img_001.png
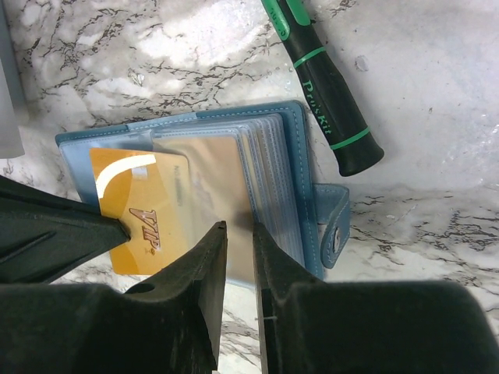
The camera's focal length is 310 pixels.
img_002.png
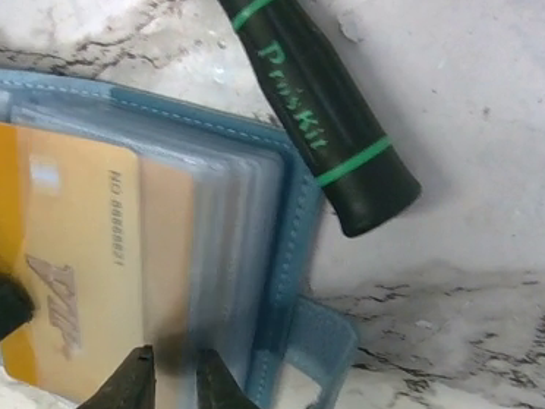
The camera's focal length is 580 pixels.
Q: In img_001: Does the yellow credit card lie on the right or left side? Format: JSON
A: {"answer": "left"}
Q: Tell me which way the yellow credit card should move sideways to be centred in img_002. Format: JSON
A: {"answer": "right"}
